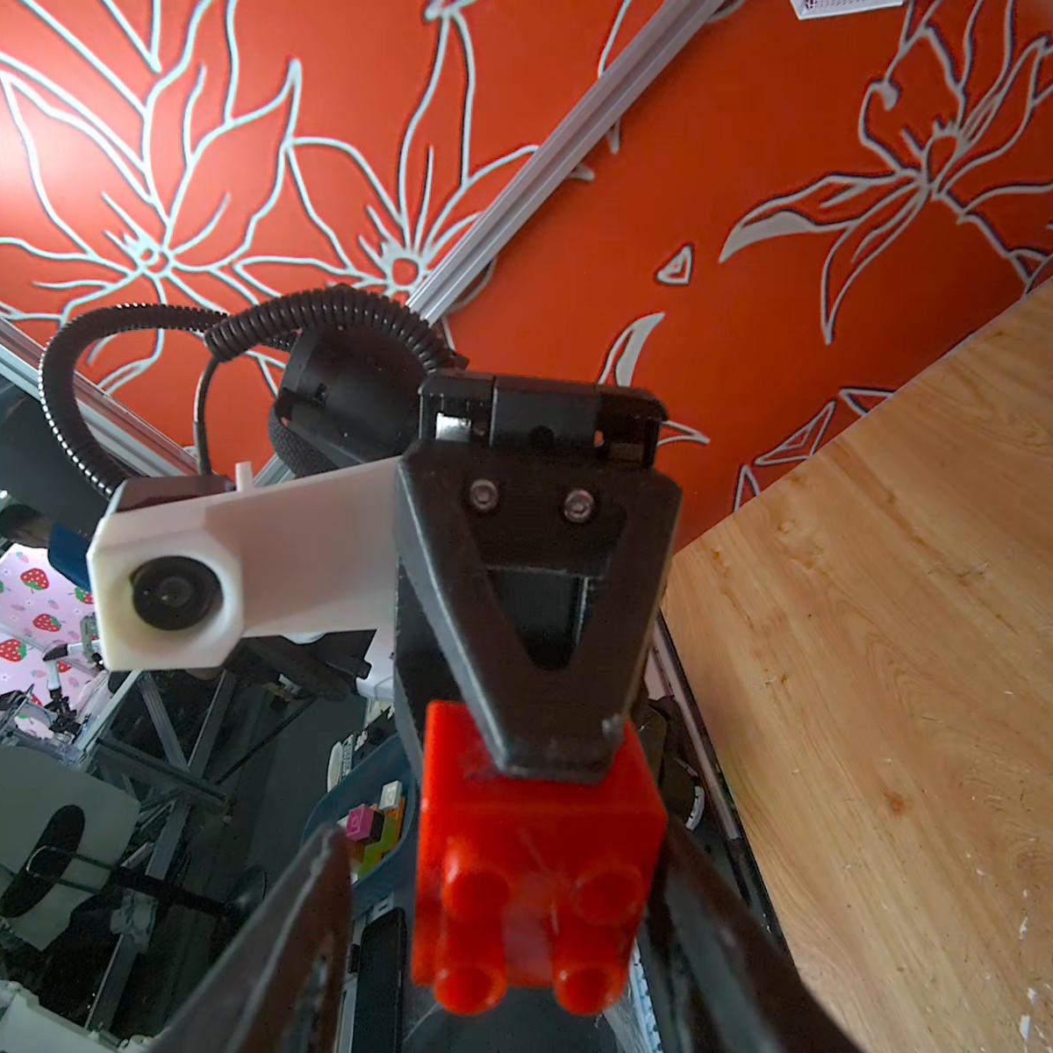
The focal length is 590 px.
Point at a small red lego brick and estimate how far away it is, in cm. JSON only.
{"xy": [534, 868], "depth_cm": 7.7}
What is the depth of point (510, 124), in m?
0.54
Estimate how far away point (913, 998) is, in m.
0.38
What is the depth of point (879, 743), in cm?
47.0
